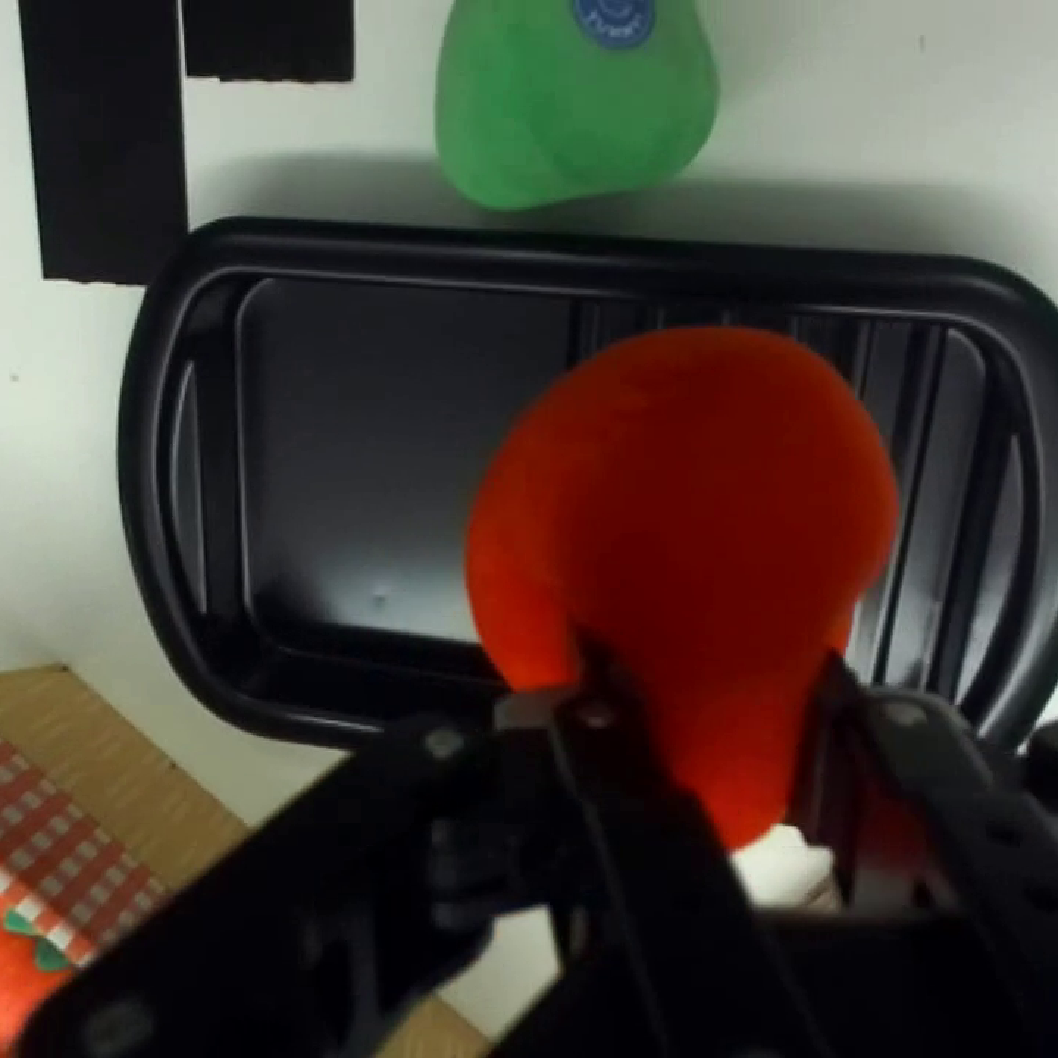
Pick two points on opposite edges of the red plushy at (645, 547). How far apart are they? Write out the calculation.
True size ~ 5.9 cm
Opposite edges: (482, 482), (846, 628)
Apparent size = sqrt((846 - 482)**2 + (628 - 482)**2) = 392 px
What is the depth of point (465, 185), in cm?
25.5
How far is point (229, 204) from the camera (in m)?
0.309
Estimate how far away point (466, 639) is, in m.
0.334
